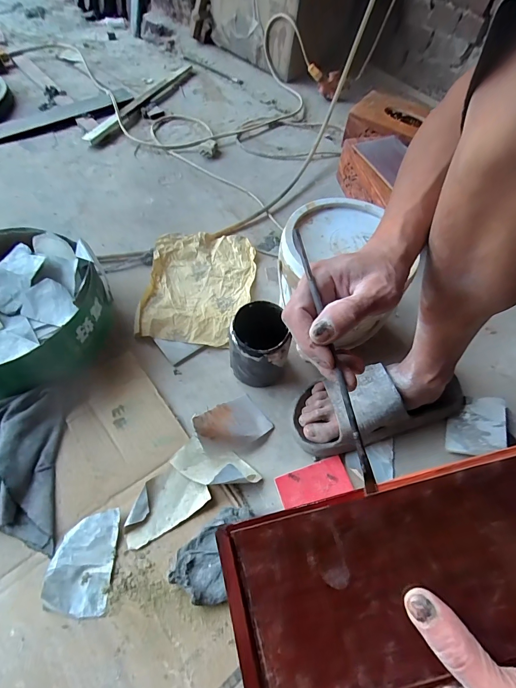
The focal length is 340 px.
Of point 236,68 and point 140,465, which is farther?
point 236,68

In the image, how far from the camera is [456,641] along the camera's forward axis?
194mm

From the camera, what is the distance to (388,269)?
10.55 inches

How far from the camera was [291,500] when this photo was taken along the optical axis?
44.8 centimetres

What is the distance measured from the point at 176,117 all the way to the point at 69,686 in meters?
1.14

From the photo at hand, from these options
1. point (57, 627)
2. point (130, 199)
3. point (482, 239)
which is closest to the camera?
point (482, 239)

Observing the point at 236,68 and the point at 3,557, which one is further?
the point at 236,68

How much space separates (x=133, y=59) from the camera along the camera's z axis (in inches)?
42.68

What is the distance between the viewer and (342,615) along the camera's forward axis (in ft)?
0.71

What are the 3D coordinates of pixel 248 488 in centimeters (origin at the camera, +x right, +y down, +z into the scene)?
(-1.3, 19.7, 45.9)

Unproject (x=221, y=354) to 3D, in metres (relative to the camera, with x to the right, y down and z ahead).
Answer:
(-0.061, 0.018, 0.569)

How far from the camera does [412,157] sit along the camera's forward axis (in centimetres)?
34.0

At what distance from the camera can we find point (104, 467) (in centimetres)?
46.3

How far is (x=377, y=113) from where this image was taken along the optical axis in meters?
0.82

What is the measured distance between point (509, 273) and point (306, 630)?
30.0cm

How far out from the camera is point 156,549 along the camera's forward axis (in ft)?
1.35

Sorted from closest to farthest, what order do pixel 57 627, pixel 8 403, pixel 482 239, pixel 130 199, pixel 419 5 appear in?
pixel 482 239 < pixel 57 627 < pixel 8 403 < pixel 130 199 < pixel 419 5

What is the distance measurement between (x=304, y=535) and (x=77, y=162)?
95.6 centimetres

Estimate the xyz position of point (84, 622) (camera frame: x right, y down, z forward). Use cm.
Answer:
(-19.0, 30.5, 37.0)

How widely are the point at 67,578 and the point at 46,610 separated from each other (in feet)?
0.12

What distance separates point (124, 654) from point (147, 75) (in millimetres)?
1347

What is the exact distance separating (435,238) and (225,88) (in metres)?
1.05

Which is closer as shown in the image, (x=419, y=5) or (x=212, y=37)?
(x=419, y=5)
